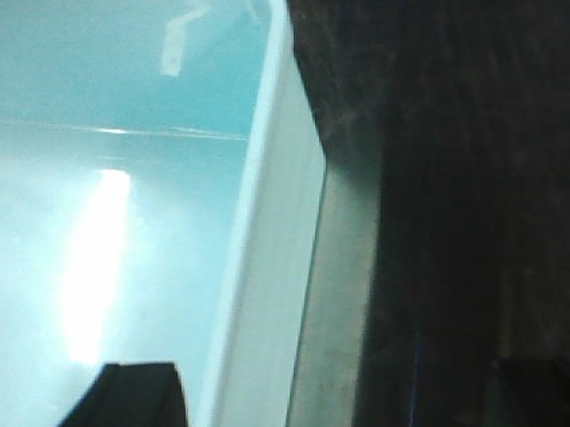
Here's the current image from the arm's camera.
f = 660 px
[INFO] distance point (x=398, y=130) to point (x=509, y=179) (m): 0.048
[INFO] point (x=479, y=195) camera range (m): 0.248
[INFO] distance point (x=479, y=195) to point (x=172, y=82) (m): 0.120
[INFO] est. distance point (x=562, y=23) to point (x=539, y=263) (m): 0.099
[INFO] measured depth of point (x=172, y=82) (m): 0.236
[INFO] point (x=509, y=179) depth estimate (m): 0.247
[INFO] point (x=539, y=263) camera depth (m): 0.236
